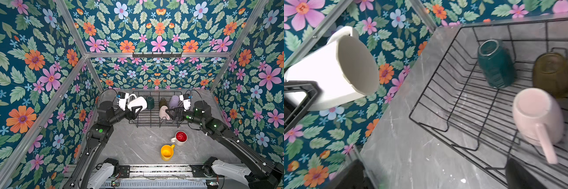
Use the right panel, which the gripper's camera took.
Q: Left or right of the claw is the pale pink mug @ (536, 118)?
A: right
Q: Along the gripper's pointing direction, how far is the fingertip plane from the pale pink mug @ (536, 118)? Measure in millimeters. Leave out the unit.
A: 121
